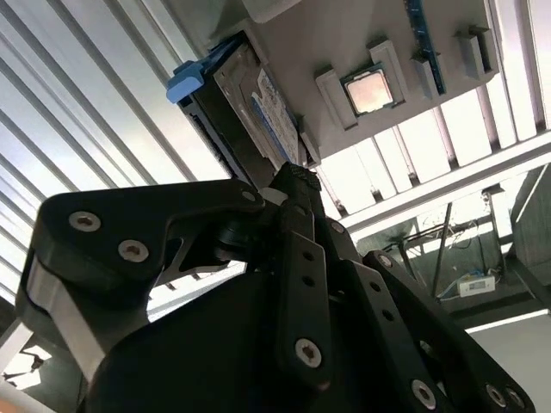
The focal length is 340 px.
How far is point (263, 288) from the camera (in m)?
0.084
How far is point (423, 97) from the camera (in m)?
0.293
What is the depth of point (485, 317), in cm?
163.1
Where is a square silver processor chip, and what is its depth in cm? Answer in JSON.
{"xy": [368, 89], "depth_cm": 28.4}
